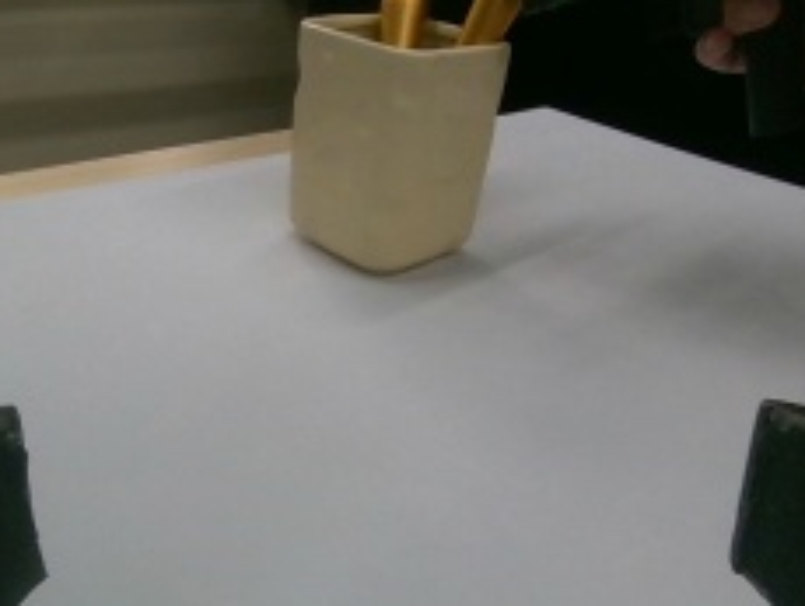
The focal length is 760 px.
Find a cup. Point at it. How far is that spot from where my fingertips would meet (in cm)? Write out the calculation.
Where the fingertips would meet: at (379, 429), depth ≈ 11.2 cm
Cup: at (393, 106), depth ≈ 33.2 cm
Ahead = object depth - fingertip depth = 33.2 - 11.2 = 22.0 cm
Right of the fingertips ≈ 2.8 cm
Down from the fingertips ≈ -12.8 cm
Total distance = √(ahead² + right² + down²) = √(22.0² + 2.8² + (-12.8)²) = 25.6 cm
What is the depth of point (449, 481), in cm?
25.9
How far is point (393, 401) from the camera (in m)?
0.30
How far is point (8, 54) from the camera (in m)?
1.42
